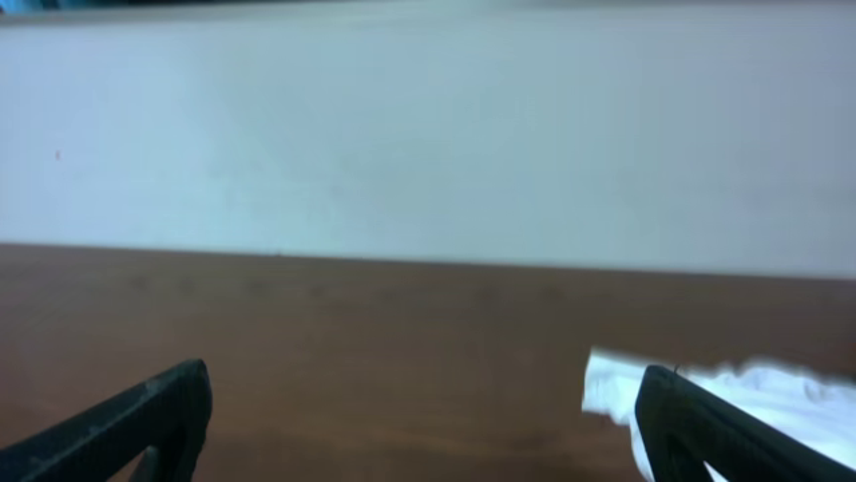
(1) Tell me which way, left or right, the TCP should go for the white garment at <804, 403>.
Solution: Going by the photo, right.
(2) Determine if the end effector, advanced 10 centimetres along its pointing direction, would still be short of the white garment at <804, 403>.
Solution: yes
(3) In the end effector frame, what up/down move lines me up with the white garment at <804, 403>?
Solution: Roughly 20.6 centimetres down.
